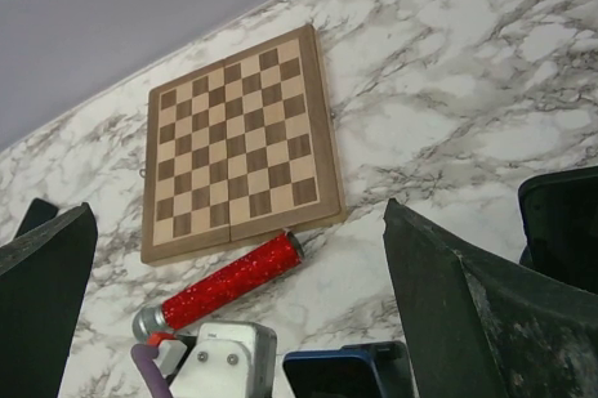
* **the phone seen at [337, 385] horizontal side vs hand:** Right.
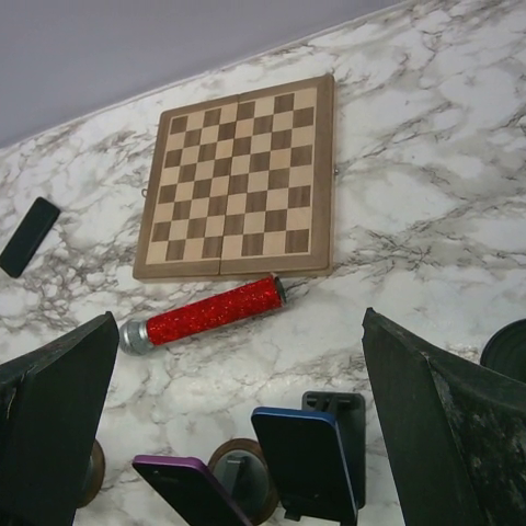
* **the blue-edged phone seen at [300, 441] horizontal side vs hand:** Right.
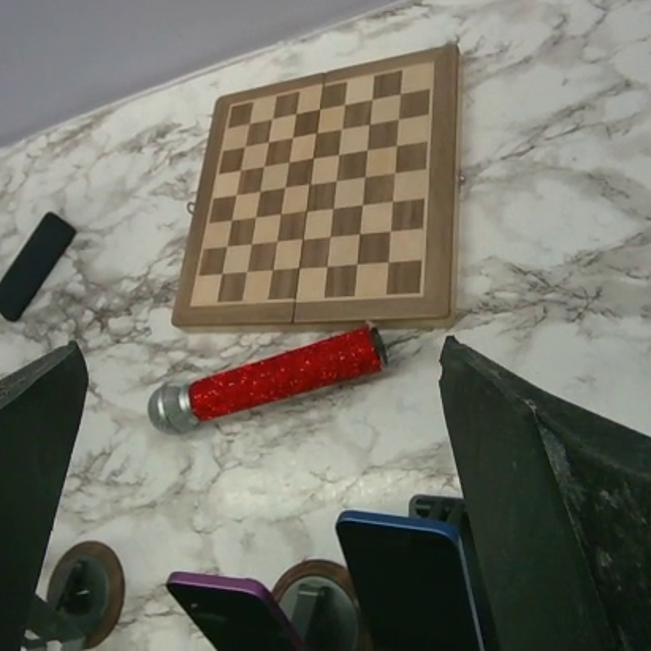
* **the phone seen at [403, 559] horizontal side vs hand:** Right.
